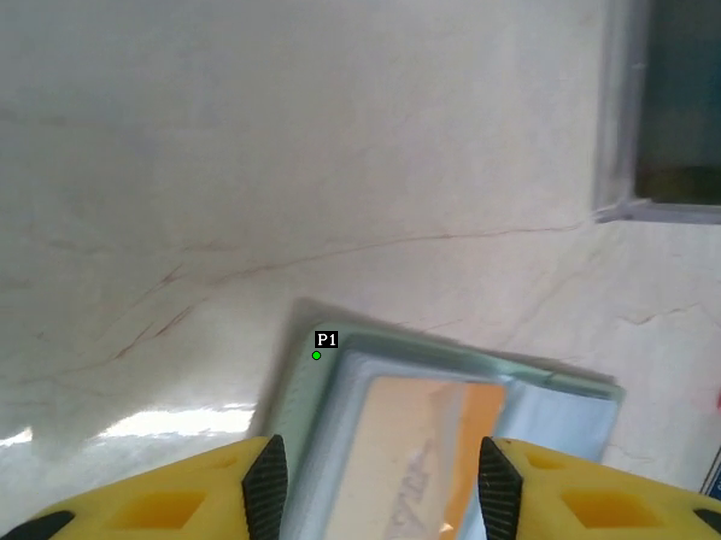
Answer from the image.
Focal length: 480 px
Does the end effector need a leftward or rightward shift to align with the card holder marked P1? left
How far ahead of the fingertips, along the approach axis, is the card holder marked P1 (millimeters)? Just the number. 36
